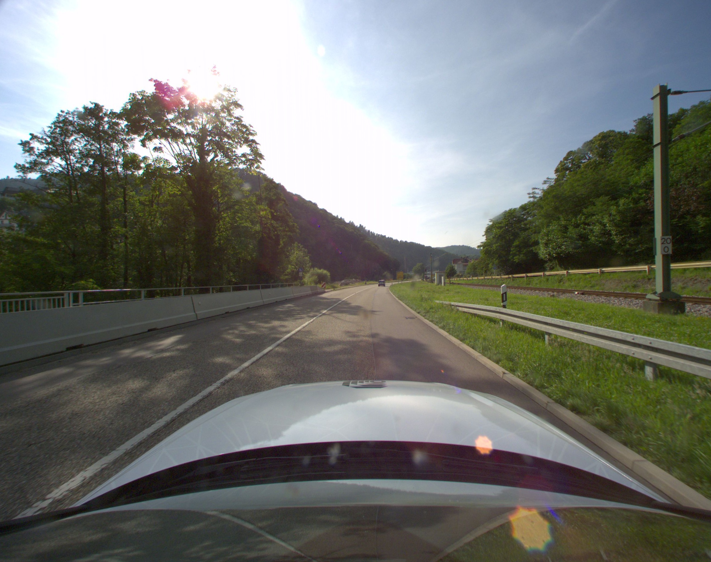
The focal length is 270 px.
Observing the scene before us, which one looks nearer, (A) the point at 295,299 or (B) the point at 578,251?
(A) the point at 295,299

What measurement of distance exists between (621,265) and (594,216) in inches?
215

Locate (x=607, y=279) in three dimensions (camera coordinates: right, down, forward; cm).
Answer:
(1887, 2, 2033)

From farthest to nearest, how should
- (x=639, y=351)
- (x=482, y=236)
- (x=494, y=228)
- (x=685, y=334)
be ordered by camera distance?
(x=482, y=236), (x=494, y=228), (x=685, y=334), (x=639, y=351)

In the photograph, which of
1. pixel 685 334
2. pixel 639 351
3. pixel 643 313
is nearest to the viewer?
pixel 639 351

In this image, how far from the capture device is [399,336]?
7310mm

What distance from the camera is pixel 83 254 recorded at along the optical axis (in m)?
16.3

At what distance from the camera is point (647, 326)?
6.94 m

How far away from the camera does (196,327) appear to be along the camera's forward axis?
905 cm

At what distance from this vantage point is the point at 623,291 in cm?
1586

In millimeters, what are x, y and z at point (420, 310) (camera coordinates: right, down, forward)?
(2739, 1406, 12190)

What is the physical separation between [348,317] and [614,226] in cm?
2688

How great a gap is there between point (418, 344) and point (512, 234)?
48732 mm

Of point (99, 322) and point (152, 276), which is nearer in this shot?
point (99, 322)

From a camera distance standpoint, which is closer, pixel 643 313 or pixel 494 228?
pixel 643 313

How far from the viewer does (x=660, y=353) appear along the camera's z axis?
3.31 metres

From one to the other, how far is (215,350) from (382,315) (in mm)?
7098

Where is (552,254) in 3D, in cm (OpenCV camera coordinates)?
(2181, -277, 3015)

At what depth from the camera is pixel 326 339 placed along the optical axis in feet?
23.4

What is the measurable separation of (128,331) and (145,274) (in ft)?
59.5

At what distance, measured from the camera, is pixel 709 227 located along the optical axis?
19939 mm

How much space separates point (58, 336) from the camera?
216 inches

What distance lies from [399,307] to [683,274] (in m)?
16.4
